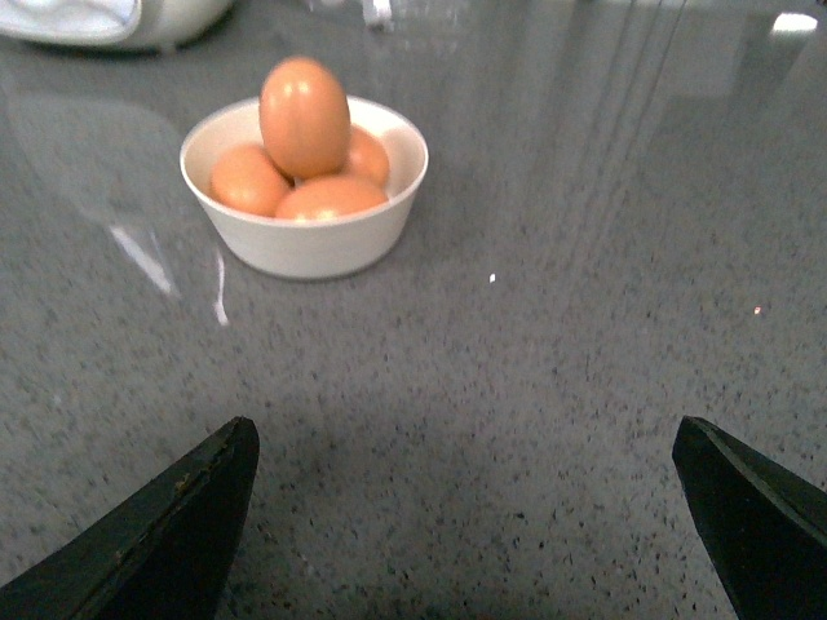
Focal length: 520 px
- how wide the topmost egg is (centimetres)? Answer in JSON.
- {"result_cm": 4.1}
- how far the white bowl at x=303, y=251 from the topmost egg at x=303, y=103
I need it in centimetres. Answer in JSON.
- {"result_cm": 6.5}
